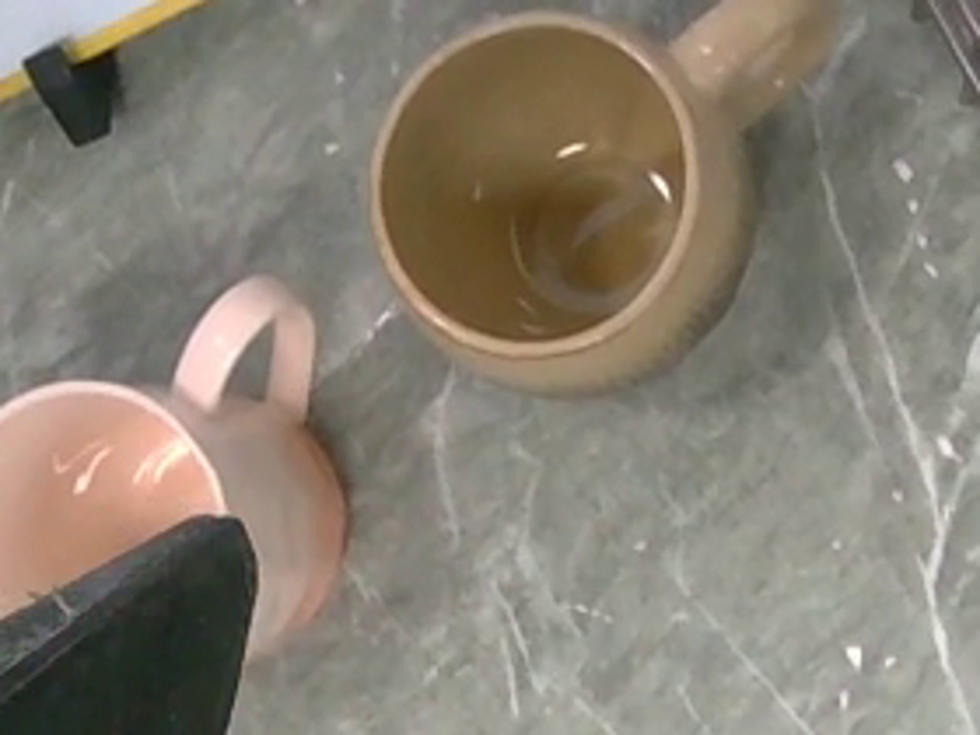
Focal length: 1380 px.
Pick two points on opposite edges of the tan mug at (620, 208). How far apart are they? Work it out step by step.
Physical size ≈ 8.9 cm
Opposite edges: (590, 18), (646, 371)
Size in the image = sqrt((646 - 590)^2 + (371 - 18)^2) = 357 px
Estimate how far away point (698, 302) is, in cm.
34.5
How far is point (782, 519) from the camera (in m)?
0.411
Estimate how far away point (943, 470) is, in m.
0.403
